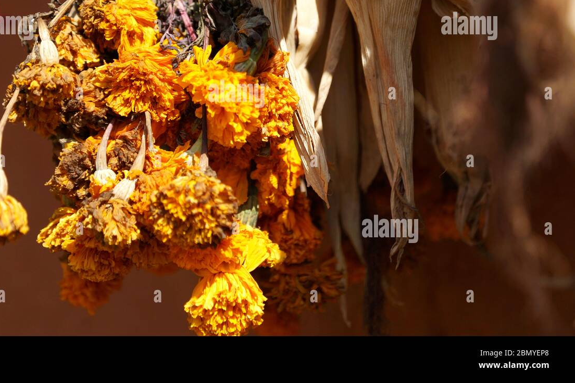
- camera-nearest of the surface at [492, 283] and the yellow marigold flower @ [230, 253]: The yellow marigold flower @ [230, 253]
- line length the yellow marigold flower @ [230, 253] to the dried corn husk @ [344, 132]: 129 millimeters
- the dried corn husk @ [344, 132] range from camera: 638 millimeters
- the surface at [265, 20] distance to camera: 570 millimeters
